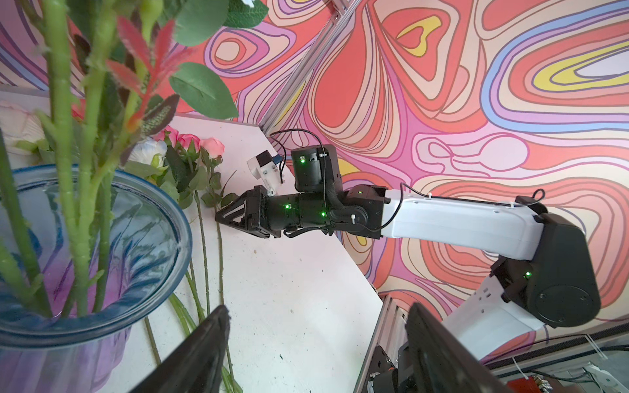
In a left-to-right scan of the image, is the white flower at pixel [149, 148] met before or after the midpoint?
A: before
B: after
A
Suppose someone stood far beyond both objects, looking straight back toward the camera. Which would be farther from them, the vase at pixel [149, 243] or the white flower at pixel [149, 148]?
A: the vase
B: the white flower
A
